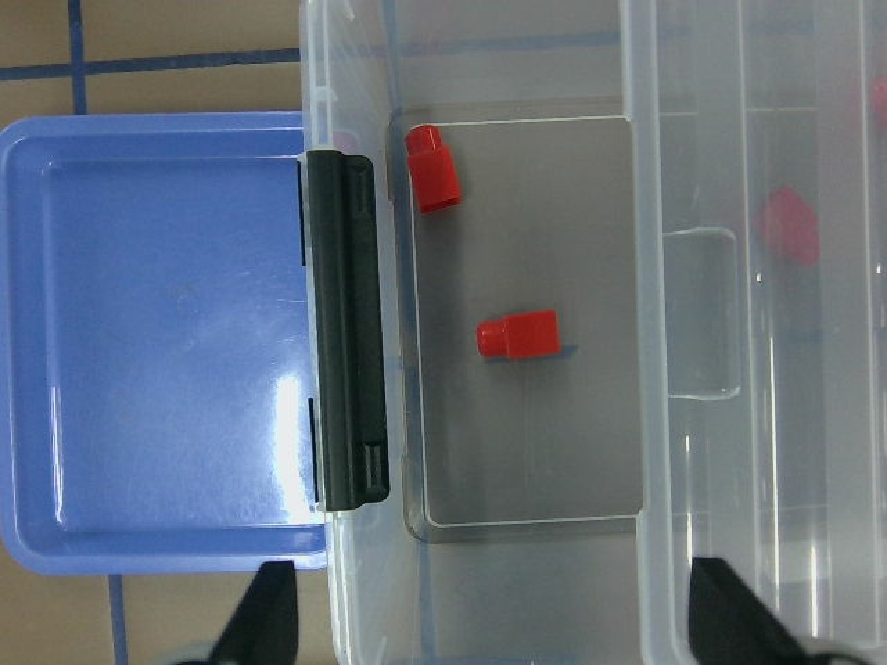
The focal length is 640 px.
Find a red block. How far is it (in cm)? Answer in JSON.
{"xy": [519, 335], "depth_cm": 45.6}
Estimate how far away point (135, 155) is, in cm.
48.7
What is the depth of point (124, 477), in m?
0.496
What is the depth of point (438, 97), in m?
0.487
